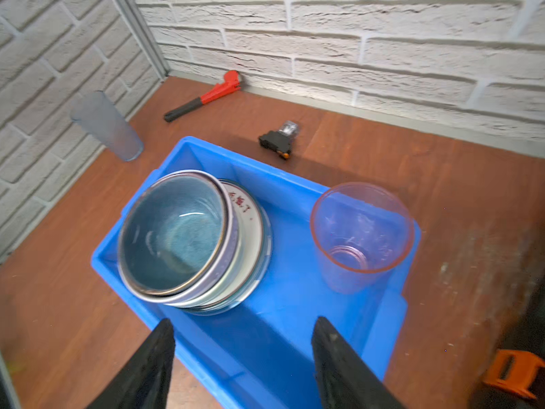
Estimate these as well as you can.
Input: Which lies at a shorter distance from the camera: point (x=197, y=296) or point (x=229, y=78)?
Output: point (x=197, y=296)
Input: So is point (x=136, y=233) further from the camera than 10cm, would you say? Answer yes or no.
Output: yes
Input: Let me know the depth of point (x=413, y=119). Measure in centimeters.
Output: 46.2cm
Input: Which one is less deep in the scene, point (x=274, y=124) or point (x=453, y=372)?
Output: point (x=453, y=372)
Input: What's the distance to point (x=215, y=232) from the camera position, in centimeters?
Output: 30.5cm
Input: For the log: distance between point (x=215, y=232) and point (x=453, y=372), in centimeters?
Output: 30.5cm
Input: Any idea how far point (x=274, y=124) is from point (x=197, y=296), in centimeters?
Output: 37.0cm
